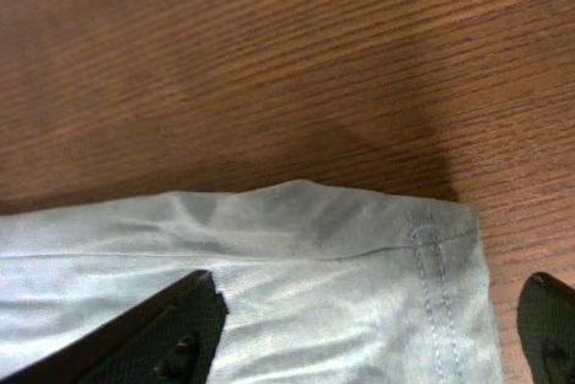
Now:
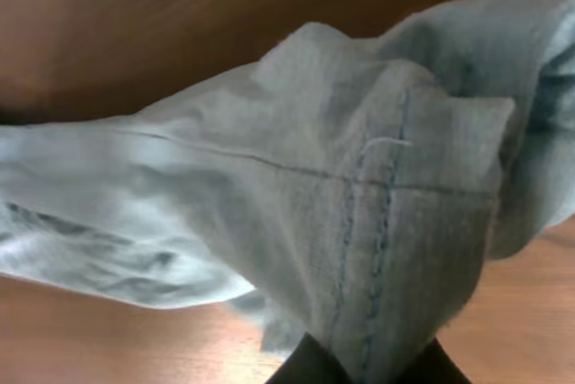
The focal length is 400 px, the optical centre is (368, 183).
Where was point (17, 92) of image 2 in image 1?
out of view
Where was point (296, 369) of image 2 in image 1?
on the gripper
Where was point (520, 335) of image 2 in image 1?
out of view
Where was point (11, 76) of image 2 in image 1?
out of view
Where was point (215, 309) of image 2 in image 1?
out of view
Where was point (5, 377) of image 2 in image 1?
out of view
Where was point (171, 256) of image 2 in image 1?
out of view
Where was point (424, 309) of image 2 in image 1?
on the gripper
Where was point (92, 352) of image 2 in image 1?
out of view
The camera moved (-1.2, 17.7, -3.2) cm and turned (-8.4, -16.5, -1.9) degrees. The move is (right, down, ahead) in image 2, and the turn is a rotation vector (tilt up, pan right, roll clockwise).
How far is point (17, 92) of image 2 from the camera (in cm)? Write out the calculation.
Match in image 1: out of view, so can't triangulate
Estimated depth ~ 34.5 cm
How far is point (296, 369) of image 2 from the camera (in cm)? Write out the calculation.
Match in image 1: it moves with the camera, so can't triangulate
Estimated depth ~ 6.1 cm
